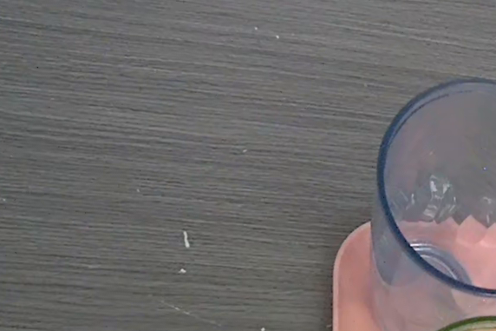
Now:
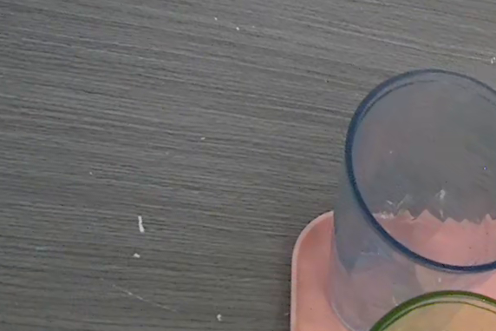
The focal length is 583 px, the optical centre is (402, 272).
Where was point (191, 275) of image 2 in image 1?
[235, 289]
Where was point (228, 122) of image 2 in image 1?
[269, 133]
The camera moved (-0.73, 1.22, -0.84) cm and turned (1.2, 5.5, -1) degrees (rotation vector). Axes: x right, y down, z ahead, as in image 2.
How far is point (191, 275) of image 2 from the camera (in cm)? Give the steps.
Match in image 1: (235, 289)
Lens distortion: small
With the camera's turn undone = (235, 289) rotated by (-1.2, -5.5, 1) degrees = (172, 298)
Shift in y = 298 − 275 = 23 px
Pixels from centre = 298 − 272 = 26 px
Depth = (focal length × move down − pixels from centre × move ahead) ÷ shift = (583 × 1.22 − 26 × (-0.84)) ÷ 23 = (711.26 − (-21.84)) ÷ 23 = 733.1 ÷ 23 = 31.9 cm
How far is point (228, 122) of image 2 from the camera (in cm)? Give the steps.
Match in image 1: (269, 133)
Lens distortion: small, but non-square pixels can throw off triangulation
Estimated depth ≈ 36.5 cm
